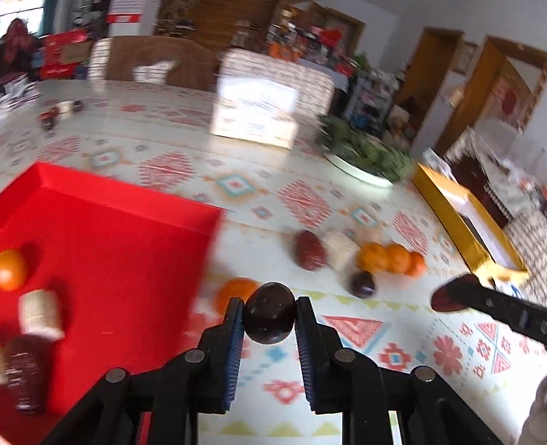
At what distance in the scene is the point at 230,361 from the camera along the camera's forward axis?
0.255 ft

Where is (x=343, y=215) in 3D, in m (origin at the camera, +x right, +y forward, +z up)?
(0.094, 0.350, 0.009)

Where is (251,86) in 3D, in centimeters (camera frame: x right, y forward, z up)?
(-3.7, 41.0, 23.3)

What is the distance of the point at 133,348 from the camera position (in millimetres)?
145

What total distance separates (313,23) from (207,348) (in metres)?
4.922

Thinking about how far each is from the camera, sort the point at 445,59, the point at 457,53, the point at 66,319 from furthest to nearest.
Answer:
the point at 445,59
the point at 457,53
the point at 66,319

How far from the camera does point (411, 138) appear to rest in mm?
2985

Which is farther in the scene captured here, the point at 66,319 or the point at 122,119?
the point at 122,119

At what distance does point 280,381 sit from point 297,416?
2.9cm

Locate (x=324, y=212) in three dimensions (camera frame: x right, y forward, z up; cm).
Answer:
(6.7, 34.1, 1.3)

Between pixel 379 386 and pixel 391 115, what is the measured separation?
4109 millimetres

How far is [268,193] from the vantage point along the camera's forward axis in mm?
335

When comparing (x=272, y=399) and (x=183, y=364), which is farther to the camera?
(x=272, y=399)

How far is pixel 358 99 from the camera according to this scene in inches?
141.31

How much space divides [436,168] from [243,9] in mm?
4049

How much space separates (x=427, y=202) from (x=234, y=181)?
423 millimetres

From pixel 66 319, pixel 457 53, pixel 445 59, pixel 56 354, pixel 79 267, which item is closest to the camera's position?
pixel 56 354

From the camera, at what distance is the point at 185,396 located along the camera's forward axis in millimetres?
57

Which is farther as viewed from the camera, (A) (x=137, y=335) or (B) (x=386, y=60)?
(B) (x=386, y=60)

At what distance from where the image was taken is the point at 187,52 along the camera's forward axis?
0.737m

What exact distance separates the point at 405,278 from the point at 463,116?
2.821m

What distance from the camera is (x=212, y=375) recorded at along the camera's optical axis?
2.79 inches

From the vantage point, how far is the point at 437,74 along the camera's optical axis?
255.5 centimetres
